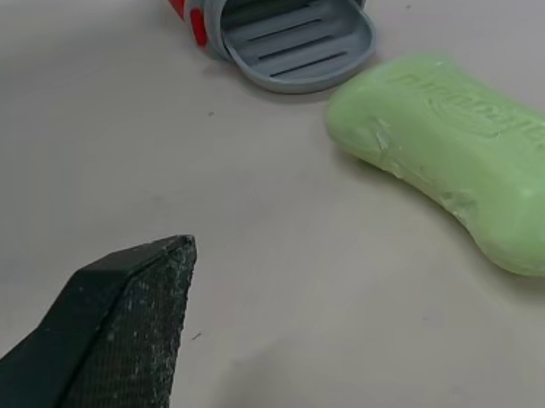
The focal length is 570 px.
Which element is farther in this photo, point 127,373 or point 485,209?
point 485,209

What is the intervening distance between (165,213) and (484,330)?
0.092 m

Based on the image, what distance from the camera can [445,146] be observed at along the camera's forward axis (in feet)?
0.466

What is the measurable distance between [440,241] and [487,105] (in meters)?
0.038

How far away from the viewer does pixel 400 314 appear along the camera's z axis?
0.133 m

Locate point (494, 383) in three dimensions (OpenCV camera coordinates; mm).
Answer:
(48, 39, 117)

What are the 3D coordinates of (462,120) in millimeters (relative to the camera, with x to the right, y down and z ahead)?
(49, -22, 144)

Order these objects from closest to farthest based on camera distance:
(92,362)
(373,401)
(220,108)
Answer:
(92,362), (373,401), (220,108)

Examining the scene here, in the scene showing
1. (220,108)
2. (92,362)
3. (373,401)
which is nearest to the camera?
(92,362)

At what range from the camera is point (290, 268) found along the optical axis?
0.480ft

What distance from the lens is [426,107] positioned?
0.151m

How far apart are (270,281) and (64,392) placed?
0.086 m

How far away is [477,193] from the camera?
13.3 cm

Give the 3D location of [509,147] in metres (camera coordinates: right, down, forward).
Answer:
(0.058, -0.014, 0.134)

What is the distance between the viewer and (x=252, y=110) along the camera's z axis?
0.666 feet

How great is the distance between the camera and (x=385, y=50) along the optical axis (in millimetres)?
223

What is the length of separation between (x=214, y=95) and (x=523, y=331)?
13.5cm

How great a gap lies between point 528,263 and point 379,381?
4.3 cm

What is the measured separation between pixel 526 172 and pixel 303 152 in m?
0.074

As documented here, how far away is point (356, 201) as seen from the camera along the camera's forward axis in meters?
0.164

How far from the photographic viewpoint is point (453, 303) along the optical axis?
134 mm

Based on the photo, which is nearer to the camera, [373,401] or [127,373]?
[127,373]

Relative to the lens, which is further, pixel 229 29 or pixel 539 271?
pixel 229 29
